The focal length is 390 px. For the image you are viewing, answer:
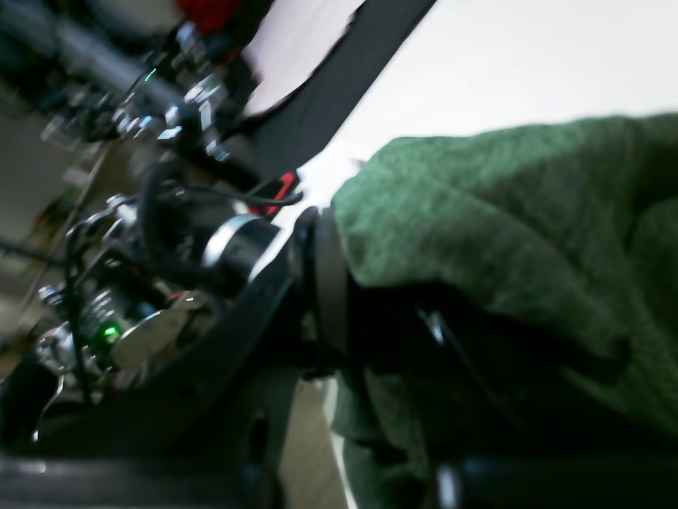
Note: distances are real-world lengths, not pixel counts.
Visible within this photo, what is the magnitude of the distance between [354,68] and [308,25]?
0.256 meters

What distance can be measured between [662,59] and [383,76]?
0.820 feet

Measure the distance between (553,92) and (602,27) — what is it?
0.042 m

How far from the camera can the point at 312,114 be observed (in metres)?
0.480

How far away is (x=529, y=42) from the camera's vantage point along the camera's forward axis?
0.242 m

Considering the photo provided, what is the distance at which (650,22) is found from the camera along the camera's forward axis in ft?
0.595

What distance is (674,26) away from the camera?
17.0 centimetres

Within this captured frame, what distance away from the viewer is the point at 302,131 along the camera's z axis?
1.591 ft

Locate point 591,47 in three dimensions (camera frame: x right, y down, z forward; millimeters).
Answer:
(142, -116, 204)

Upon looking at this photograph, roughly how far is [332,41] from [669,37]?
1.386ft

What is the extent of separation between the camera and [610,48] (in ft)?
0.637

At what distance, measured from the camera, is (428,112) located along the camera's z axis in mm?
298

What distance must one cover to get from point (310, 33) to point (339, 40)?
0.129 m

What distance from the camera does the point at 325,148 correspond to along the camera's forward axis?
41.8cm

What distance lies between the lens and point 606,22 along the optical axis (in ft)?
0.662

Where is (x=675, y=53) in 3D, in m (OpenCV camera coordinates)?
(0.158, -0.095, 0.166)

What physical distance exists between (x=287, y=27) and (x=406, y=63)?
46.3cm

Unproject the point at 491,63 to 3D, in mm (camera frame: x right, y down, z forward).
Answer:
(108, -135, 263)
